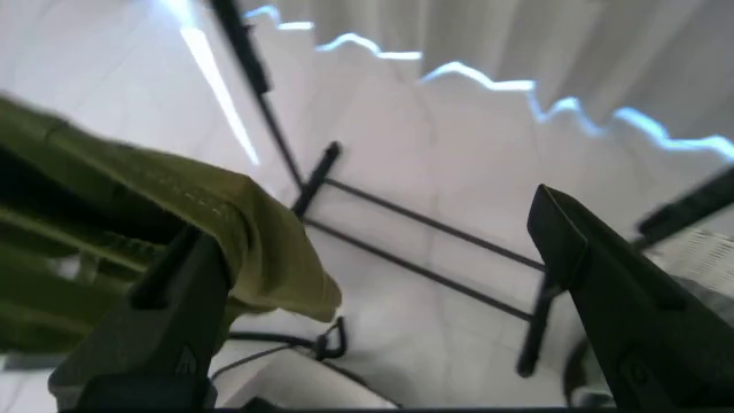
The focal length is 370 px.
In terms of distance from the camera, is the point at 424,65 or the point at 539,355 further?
the point at 424,65

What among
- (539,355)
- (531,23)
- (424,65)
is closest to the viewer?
(539,355)

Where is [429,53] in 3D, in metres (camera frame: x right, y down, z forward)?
(0.216, -0.509, 1.233)

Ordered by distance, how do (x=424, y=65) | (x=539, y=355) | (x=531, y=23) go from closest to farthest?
(x=539, y=355) → (x=531, y=23) → (x=424, y=65)

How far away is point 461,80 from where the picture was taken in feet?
4.17

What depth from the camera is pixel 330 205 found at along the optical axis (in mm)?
1105

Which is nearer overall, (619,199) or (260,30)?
(619,199)

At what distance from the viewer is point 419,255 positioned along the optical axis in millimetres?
1024

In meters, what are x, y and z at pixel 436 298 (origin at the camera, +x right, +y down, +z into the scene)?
(0.188, 0.242, 0.971)

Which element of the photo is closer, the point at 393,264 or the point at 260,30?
the point at 393,264

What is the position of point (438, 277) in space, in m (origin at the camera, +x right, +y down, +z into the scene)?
(0.198, 0.189, 0.992)

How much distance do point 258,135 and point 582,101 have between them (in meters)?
1.03

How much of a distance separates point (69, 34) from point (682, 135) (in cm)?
222.4

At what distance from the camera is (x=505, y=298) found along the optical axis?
3.148 feet

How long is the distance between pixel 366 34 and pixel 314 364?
3.679ft

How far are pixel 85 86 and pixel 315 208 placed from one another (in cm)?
103.0

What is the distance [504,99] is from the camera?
4.025ft

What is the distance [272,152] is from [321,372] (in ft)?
2.40

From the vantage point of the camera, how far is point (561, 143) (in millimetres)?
1143

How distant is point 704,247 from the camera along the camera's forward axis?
582 millimetres

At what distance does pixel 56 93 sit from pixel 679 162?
211.1 centimetres

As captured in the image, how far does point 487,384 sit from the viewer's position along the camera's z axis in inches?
34.61

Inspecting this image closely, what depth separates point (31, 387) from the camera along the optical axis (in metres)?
0.94
